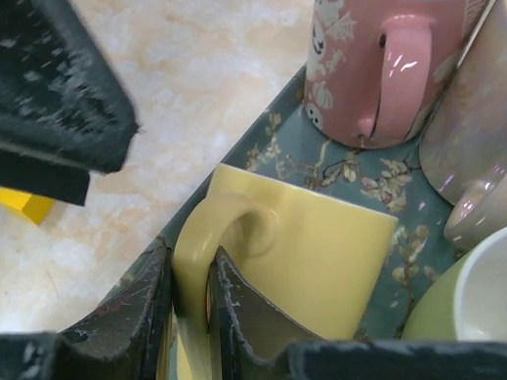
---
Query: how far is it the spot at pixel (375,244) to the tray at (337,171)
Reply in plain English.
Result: Straight-line distance, the spot at pixel (375,244) to the tray at (337,171): 135 mm.
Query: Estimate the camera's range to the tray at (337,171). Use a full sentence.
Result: From the lens, the tray at (337,171) is about 288 mm away.
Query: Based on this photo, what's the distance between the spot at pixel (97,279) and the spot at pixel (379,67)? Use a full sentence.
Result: The distance of the spot at pixel (97,279) from the spot at pixel (379,67) is about 203 mm.
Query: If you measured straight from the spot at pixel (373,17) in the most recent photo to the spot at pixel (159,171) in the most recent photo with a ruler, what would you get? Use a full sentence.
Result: Between the spot at pixel (373,17) in the most recent photo and the spot at pixel (159,171) in the most recent photo, the distance is 167 mm.
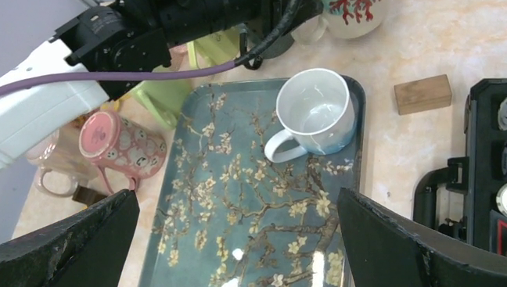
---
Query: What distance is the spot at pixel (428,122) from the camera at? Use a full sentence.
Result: From where the picture was taken, the spot at pixel (428,122) is about 428 mm away.
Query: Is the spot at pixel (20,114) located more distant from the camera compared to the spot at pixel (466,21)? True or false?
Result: false
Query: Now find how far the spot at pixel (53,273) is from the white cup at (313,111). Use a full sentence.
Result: The distance separating the white cup at (313,111) and the spot at pixel (53,273) is roughly 429 mm.
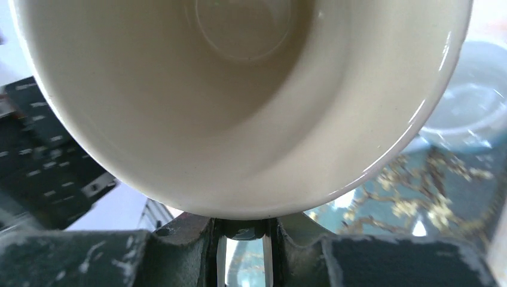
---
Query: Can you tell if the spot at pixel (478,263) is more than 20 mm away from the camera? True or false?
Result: true
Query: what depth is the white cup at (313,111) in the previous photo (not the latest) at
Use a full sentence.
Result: In camera coordinates, the white cup at (313,111) in the previous photo (not the latest) has a depth of 482 mm.
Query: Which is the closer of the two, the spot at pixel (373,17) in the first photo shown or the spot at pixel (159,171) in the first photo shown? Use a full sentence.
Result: Of the spot at pixel (373,17) in the first photo shown and the spot at pixel (159,171) in the first photo shown, the lower depth value goes to the spot at pixel (373,17) in the first photo shown.
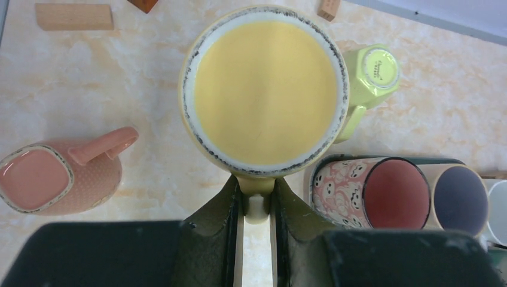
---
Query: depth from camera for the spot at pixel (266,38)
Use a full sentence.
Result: The spot at pixel (266,38) sits 86 mm from the camera.
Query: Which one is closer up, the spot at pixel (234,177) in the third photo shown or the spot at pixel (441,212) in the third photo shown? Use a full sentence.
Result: Comparing the spot at pixel (234,177) in the third photo shown with the spot at pixel (441,212) in the third photo shown, the nearer to the camera is the spot at pixel (234,177) in the third photo shown.
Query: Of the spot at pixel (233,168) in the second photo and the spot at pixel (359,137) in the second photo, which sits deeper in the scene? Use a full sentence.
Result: When the spot at pixel (233,168) in the second photo and the spot at pixel (359,137) in the second photo are compared by camera distance, the farther is the spot at pixel (233,168) in the second photo.
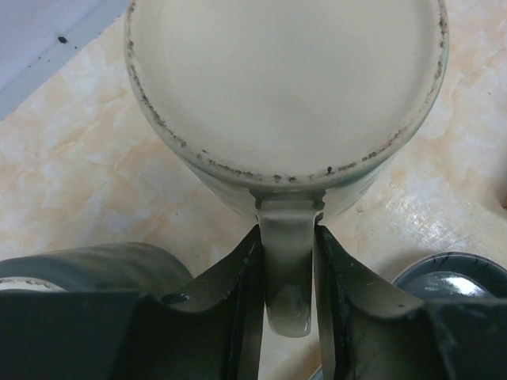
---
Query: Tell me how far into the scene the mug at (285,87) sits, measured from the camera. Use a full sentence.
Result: The camera is separated from the mug at (285,87) by 79 mm.
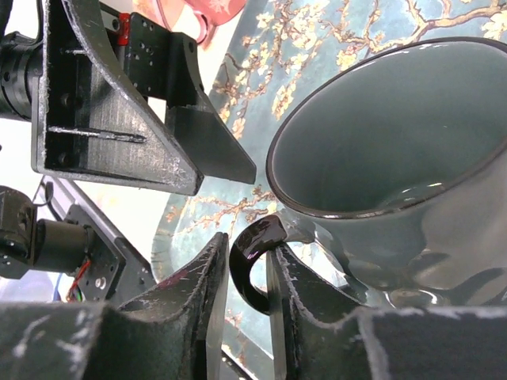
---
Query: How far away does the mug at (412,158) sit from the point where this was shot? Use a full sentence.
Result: The mug at (412,158) lies at roughly 174 mm from the camera.
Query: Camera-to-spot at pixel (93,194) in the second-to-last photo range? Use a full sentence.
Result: The photo places the spot at pixel (93,194) in the second-to-last photo at a depth of 224 mm.
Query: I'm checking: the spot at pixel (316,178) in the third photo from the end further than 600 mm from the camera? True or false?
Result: false
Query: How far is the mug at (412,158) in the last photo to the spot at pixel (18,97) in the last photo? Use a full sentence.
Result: Going straight from the mug at (412,158) in the last photo to the spot at pixel (18,97) in the last photo covers 241 mm.
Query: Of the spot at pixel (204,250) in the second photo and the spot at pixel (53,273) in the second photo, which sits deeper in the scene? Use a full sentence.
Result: Seen from the camera, of the spot at pixel (204,250) in the second photo and the spot at pixel (53,273) in the second photo the further one is the spot at pixel (204,250) in the second photo.
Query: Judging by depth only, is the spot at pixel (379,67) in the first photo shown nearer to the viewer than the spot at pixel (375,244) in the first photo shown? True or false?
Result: false
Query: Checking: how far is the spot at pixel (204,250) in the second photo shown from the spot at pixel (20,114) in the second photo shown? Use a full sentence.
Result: The 3D distance between the spot at pixel (204,250) in the second photo shown and the spot at pixel (20,114) in the second photo shown comes to 305 mm.
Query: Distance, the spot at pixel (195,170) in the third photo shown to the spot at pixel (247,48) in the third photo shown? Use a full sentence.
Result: The spot at pixel (195,170) in the third photo shown and the spot at pixel (247,48) in the third photo shown sit about 110 mm from each other.
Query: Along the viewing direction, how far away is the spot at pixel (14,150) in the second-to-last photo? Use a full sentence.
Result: From the lens, the spot at pixel (14,150) in the second-to-last photo is about 235 mm away.
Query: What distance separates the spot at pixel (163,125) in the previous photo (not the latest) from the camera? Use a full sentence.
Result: The distance from the camera to the spot at pixel (163,125) in the previous photo (not the latest) comes out to 80 mm.
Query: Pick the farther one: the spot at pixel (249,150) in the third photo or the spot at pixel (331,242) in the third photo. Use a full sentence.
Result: Depth comparison of the spot at pixel (249,150) in the third photo and the spot at pixel (331,242) in the third photo: the farther is the spot at pixel (249,150) in the third photo.
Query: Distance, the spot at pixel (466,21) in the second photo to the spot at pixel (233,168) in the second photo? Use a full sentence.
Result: As the crow flies, the spot at pixel (466,21) in the second photo to the spot at pixel (233,168) in the second photo is 376 mm.
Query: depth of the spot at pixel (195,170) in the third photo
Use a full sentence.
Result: Seen from the camera, the spot at pixel (195,170) in the third photo lies at a depth of 82 mm.
